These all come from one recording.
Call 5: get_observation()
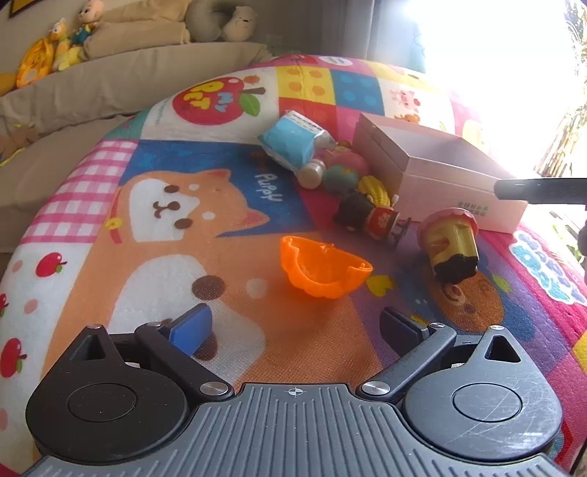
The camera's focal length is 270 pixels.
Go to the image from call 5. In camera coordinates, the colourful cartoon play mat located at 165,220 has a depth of 9.1 inches.
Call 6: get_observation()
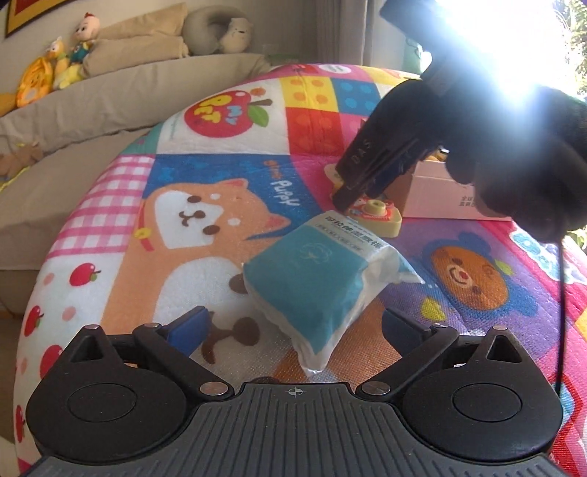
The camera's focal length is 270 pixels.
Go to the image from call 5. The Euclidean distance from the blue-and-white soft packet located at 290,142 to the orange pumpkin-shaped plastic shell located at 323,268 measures 7.7 inches.
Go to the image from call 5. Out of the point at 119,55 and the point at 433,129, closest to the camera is the point at 433,129.
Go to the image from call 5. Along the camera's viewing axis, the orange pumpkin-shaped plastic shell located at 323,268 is 7.0 inches out.
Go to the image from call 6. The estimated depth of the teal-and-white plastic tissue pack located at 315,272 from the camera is 6.0 inches.
